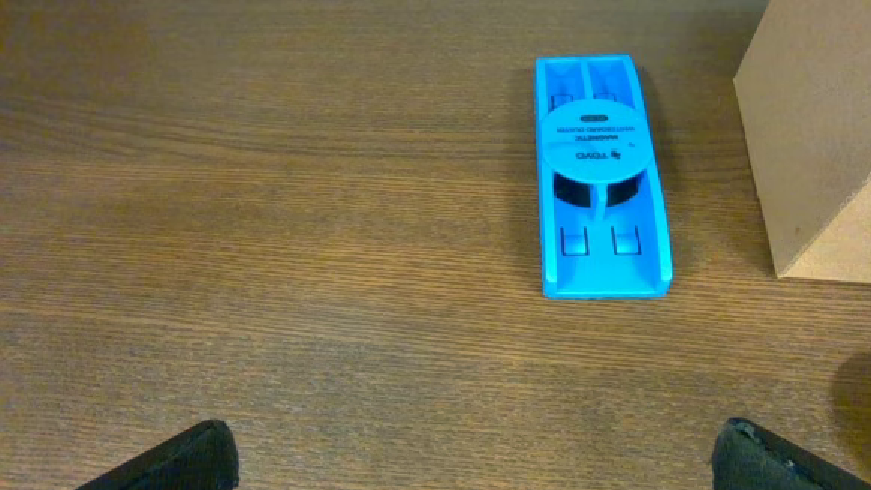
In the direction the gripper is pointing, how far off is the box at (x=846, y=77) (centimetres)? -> approximately 11.6 centimetres
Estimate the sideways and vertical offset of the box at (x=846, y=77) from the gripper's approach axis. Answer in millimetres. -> 132 millimetres right, 59 millimetres up
